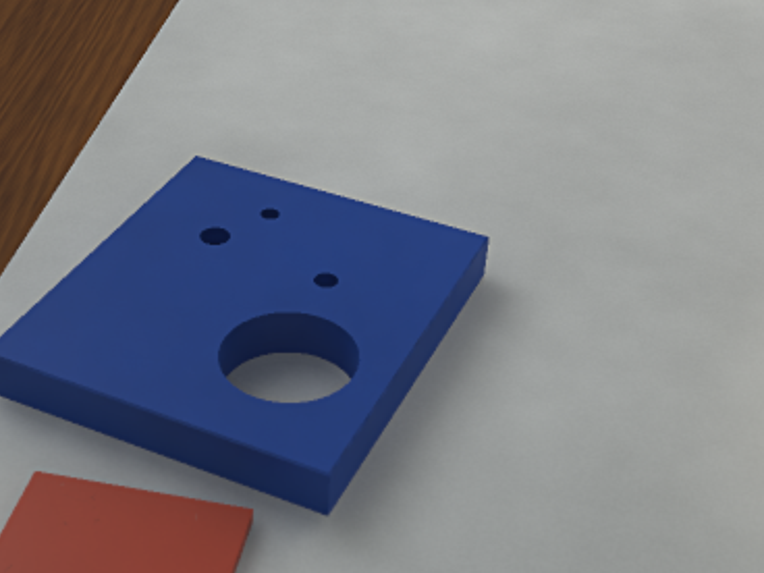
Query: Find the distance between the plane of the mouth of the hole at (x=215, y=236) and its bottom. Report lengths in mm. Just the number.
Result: 5
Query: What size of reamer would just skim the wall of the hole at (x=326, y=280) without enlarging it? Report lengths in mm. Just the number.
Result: 6
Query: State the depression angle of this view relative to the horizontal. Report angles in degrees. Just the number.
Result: 36
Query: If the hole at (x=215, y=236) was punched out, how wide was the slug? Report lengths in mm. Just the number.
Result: 8
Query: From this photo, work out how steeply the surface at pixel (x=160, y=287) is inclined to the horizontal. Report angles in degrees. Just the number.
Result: 0
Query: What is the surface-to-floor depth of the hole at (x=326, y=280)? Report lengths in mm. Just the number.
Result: 3
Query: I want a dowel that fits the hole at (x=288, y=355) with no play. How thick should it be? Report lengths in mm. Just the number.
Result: 32
